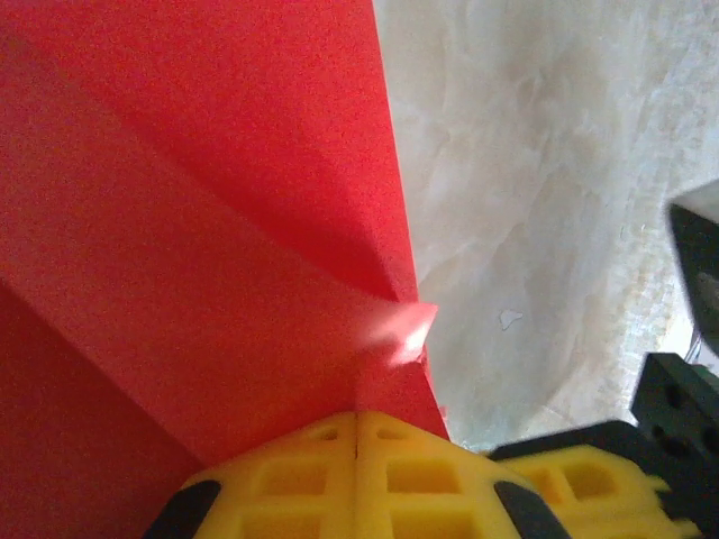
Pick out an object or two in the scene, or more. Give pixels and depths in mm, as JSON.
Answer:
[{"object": "marble-pattern table", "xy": [539, 168], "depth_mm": 137}, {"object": "sheet", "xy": [201, 224], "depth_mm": 62}]

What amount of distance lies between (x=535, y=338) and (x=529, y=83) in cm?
8.8

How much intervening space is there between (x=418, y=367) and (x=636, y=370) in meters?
0.28

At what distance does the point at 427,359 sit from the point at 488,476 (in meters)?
0.05

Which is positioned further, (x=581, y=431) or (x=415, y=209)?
(x=581, y=431)

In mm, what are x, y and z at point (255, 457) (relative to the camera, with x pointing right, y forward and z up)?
(-16, 71, -30)

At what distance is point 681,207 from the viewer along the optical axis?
91 mm

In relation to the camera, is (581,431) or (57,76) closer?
(57,76)

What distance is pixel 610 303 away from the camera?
0.737 feet

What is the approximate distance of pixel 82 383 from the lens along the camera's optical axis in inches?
2.16

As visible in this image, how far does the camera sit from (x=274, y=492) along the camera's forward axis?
0.07 meters

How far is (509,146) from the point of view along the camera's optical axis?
0.12 m

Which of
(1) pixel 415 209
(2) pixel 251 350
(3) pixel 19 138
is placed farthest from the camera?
(1) pixel 415 209

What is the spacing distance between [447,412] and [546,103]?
9.6 centimetres

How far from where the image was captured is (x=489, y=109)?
111mm

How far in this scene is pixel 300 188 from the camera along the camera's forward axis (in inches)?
2.86

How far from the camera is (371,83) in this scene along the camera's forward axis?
0.08 metres

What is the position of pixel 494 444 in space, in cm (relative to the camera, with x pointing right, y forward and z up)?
(5.0, 15.4, -6.0)
